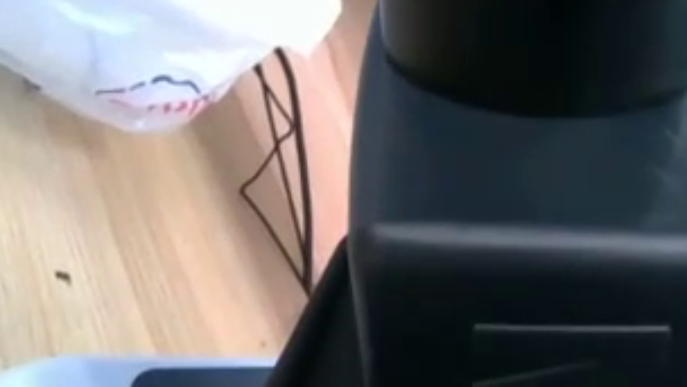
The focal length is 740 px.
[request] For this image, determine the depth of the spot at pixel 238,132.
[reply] 538 mm
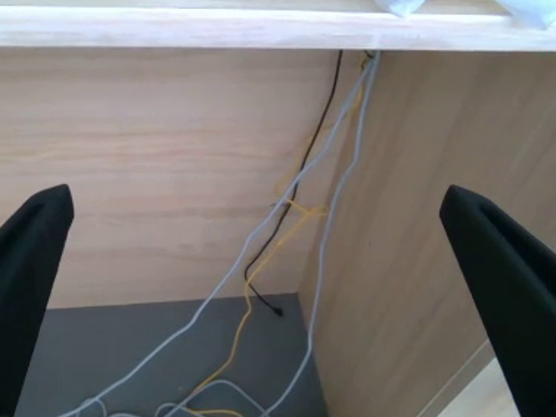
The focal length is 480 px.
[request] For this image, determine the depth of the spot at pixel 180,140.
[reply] 835 mm
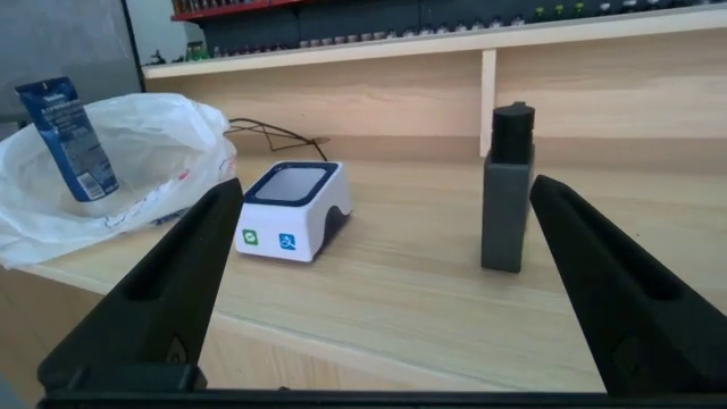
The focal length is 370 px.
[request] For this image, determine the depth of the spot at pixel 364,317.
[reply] 307 mm
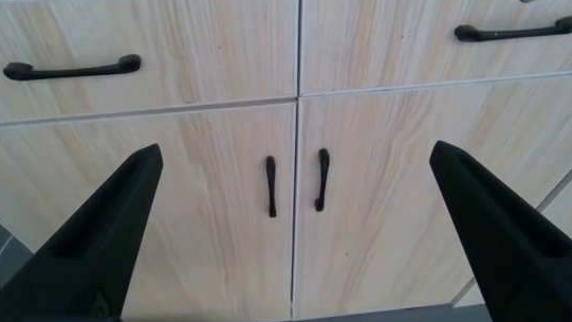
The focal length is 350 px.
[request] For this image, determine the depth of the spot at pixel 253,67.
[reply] 400 mm
